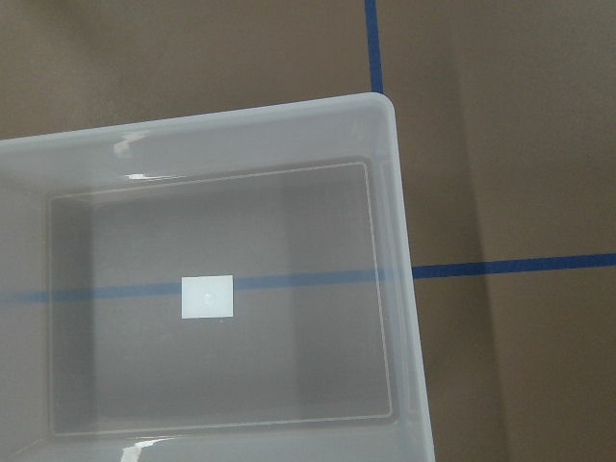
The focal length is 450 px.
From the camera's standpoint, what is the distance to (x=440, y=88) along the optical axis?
38.6cm

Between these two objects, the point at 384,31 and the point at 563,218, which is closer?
the point at 563,218

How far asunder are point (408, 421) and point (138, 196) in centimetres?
29.1

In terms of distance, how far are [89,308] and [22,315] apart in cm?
5.2

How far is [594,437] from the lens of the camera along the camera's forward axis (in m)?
0.339

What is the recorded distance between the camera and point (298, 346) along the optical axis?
1.217 feet

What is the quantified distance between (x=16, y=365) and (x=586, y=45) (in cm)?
55.0

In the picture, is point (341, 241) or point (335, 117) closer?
point (335, 117)

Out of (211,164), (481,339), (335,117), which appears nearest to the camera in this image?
(335,117)

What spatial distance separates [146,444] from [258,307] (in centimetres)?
14.4

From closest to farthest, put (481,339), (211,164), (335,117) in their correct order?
1. (335,117)
2. (481,339)
3. (211,164)

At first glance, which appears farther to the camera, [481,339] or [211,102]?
[211,102]

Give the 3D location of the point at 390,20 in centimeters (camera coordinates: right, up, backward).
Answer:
(7.3, 19.0, -39.9)

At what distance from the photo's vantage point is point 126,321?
389mm

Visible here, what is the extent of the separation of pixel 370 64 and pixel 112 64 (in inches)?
9.52

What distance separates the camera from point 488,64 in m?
0.384

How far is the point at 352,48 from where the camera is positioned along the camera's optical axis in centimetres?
39.9

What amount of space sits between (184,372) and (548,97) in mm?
384

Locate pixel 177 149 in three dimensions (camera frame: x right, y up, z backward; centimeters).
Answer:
(-10.0, 6.4, -34.1)

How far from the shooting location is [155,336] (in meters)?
0.385

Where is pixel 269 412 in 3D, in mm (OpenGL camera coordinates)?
(-32, -147, -367)

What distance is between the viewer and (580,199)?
0.362 m

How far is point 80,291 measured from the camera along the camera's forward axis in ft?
1.302
